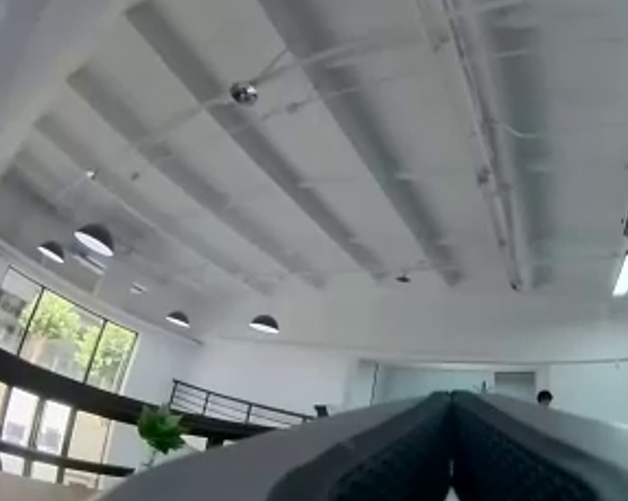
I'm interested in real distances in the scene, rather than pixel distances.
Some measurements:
1. Please compute the straight-line distance between pixel (370, 88) and pixel (158, 27).
approx. 7.1 feet
2. Camera-to-pixel (158, 27) range?
approx. 9.6 feet
3. how far apart pixel (213, 278) and pixel (626, 112)
approx. 25.1 feet
4. Looking at this photo, what's the depth of pixel (626, 112)?
approx. 5.7 feet
5. Depth reading at pixel (224, 375)?
approx. 24.7 feet
6. Find out if pixel (519, 121) is farther than 6 feet from the camera
(Y/N)
Y
7. Looking at this photo, what's the depth of pixel (213, 278)?
approx. 24.8 feet
